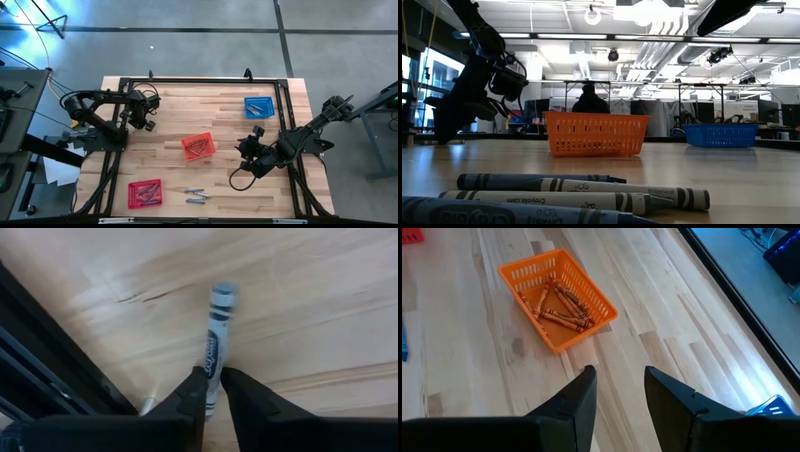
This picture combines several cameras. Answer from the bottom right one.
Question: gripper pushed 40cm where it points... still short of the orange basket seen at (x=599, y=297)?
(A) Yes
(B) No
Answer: (B) No

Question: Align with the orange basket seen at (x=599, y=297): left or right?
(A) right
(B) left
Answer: (B) left

